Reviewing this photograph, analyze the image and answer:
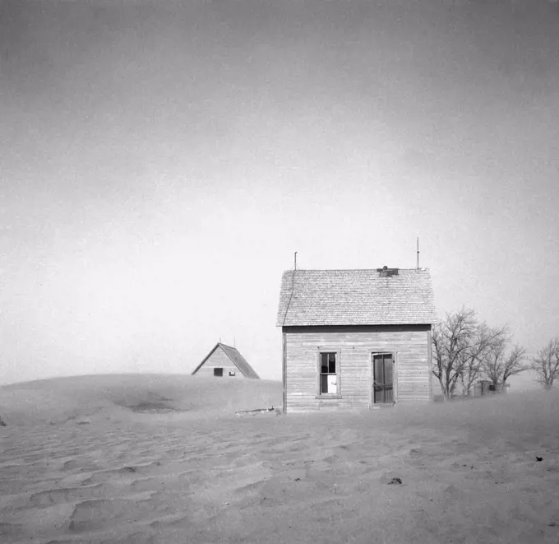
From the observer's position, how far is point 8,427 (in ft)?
41.3

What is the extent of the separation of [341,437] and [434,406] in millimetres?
9240

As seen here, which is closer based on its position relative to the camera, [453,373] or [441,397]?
[441,397]

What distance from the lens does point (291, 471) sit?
5.12 meters

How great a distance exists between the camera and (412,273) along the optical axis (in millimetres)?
20547

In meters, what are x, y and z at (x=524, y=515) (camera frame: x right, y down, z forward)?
(1.90, 1.89, 3.54)

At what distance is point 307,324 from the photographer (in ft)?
60.6

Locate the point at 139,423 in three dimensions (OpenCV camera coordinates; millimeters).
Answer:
(-4549, 4909, 14820)

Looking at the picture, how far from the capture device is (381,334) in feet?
60.3

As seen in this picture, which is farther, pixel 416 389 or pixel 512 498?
pixel 416 389

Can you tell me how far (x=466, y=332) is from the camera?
32188 mm

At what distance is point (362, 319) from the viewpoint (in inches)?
728

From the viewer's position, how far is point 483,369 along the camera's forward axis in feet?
118

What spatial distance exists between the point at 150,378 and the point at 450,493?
4613 cm

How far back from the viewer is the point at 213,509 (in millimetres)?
3934

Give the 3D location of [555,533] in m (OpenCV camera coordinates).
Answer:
(1.93, 1.83, 3.20)

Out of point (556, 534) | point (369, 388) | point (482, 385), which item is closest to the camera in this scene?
point (556, 534)

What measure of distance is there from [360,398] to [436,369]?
17557 mm

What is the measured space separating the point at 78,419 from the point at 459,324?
81.7 ft

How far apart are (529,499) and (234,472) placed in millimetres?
2974

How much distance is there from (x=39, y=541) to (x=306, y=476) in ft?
8.50

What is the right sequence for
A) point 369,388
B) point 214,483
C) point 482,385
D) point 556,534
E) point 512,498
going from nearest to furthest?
point 556,534 → point 512,498 → point 214,483 → point 369,388 → point 482,385

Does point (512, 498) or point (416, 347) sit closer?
point (512, 498)
